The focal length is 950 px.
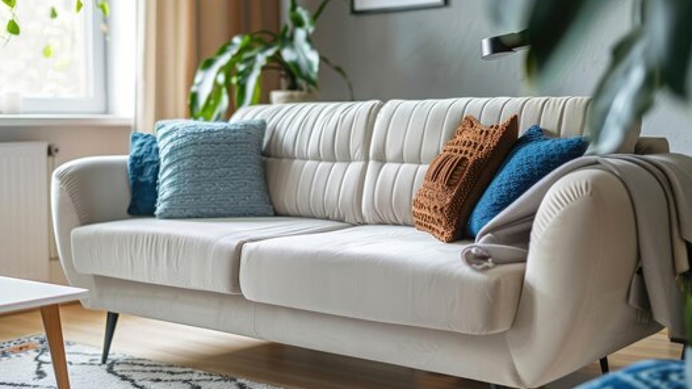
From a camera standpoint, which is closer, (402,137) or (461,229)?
(461,229)

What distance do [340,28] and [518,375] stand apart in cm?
284

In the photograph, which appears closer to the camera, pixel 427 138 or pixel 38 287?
pixel 38 287

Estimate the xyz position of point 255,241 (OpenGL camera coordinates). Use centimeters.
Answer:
(-27, -14, -283)

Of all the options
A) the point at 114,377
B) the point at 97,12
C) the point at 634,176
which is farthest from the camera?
the point at 97,12

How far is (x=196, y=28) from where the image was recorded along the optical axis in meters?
4.58

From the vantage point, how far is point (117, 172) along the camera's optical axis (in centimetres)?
337

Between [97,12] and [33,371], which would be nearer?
[33,371]

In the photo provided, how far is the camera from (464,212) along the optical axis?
2673 mm

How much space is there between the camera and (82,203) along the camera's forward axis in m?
3.23

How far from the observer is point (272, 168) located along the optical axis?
3514 mm

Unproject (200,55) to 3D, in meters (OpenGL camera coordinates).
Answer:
(-0.71, 0.67, -4.60)

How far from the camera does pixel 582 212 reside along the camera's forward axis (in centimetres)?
214

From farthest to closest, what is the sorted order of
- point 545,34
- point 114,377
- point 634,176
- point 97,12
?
1. point 97,12
2. point 114,377
3. point 634,176
4. point 545,34

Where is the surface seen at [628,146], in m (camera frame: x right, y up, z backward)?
(0.75, 0.13, -2.55)

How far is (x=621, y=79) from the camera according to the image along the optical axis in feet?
2.20

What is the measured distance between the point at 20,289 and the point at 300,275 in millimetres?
728

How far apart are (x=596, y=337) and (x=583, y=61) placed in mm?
1972

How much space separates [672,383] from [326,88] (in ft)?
12.1

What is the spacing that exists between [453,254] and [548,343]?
0.36 meters

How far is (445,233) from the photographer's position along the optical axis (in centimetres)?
267

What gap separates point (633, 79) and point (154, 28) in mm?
3895

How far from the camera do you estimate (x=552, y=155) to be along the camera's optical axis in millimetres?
2508
